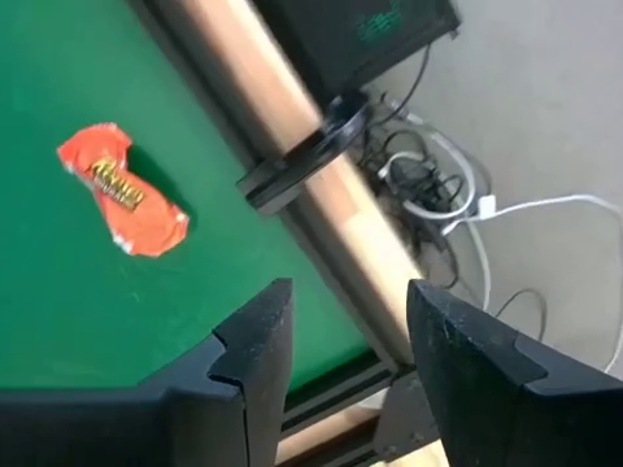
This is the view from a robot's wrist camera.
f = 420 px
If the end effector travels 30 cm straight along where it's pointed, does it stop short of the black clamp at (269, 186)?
No.
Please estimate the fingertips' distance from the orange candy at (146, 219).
159 mm.
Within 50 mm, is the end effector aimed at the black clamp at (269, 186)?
Yes.
